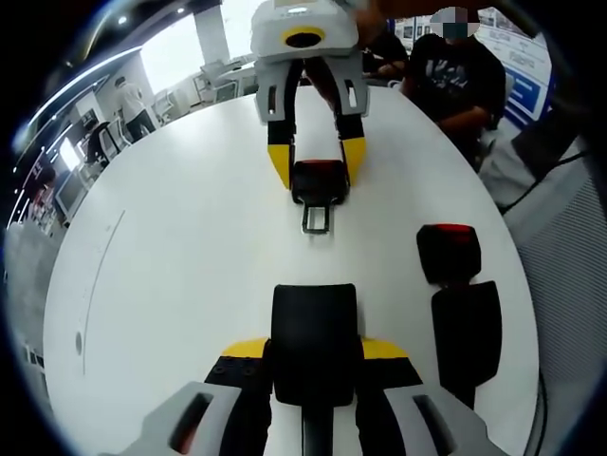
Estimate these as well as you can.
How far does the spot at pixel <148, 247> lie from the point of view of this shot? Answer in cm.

18.2

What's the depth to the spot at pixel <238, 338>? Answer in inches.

5.0

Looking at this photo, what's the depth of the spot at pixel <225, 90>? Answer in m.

1.505

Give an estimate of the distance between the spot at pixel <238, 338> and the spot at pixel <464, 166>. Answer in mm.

332

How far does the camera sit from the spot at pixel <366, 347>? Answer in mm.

89

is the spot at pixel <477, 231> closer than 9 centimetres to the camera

no

